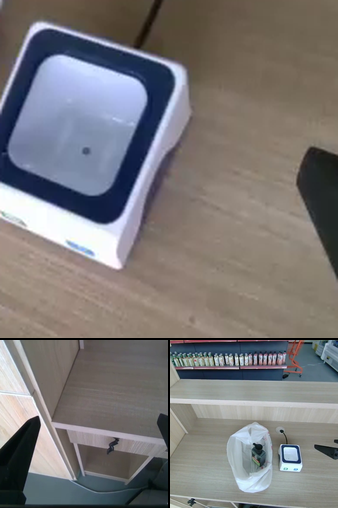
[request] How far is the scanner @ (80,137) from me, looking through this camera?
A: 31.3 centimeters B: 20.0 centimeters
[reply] A: 31.3 centimeters
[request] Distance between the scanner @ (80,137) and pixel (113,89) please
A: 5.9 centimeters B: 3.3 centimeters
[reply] B: 3.3 centimeters
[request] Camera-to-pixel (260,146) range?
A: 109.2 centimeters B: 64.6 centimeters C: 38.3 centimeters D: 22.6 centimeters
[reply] C: 38.3 centimeters
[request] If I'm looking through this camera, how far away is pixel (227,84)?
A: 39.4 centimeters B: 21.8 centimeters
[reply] A: 39.4 centimeters
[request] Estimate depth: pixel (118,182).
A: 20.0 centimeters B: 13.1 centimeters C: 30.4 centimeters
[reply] C: 30.4 centimeters
